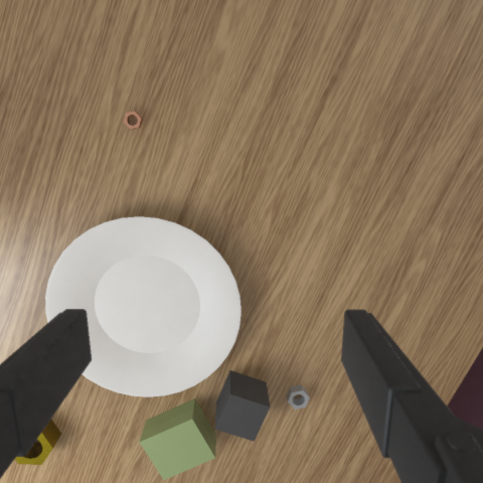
Vertically, in the gripper's view, how far is the nut at 38,450 from the jaws' center line, in millimetres? No need to be exact. -> Down by 231 mm.
Please state the horizontal and vertical adjustment that aligns the gripper's axis with the nut at 298,401. Give it in millimetres. No need to be exact. -> Right by 63 mm / down by 188 mm.
Estimate the distance from the fingertips to the block at 178,439. Give it in millimetres. No need to be exact. -> Around 281 mm.
Nearest to the fingers out of the nut at 128,117 and the surface at 425,296? -> The nut at 128,117.
What's the lateral misalignment of the block at 242,406 relative to the jaws, in millimetres? No need to be exact. -> Right by 7 mm.
